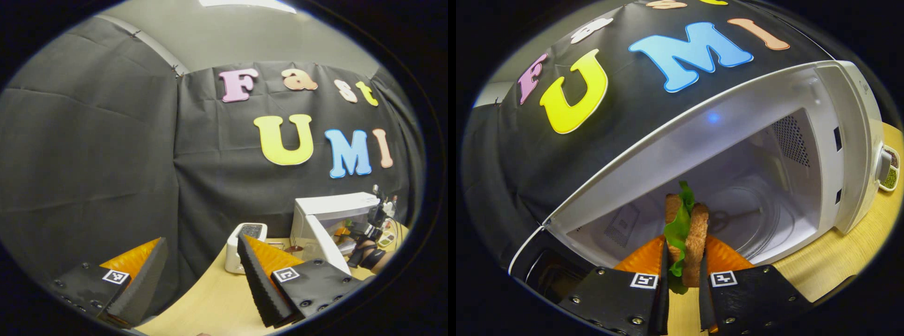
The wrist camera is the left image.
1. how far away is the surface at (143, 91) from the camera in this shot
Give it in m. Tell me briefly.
0.663 m or so.
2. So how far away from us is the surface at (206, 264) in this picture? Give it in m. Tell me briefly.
Approximately 0.863 m.
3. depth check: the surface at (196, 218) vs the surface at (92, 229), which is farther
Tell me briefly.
The surface at (196, 218), by depth.
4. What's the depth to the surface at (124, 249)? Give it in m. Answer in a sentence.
The camera is 0.443 m from the surface at (124, 249).
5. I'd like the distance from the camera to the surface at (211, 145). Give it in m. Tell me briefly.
Somewhere near 0.880 m.
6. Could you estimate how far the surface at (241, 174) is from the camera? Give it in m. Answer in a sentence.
It's 0.819 m away.
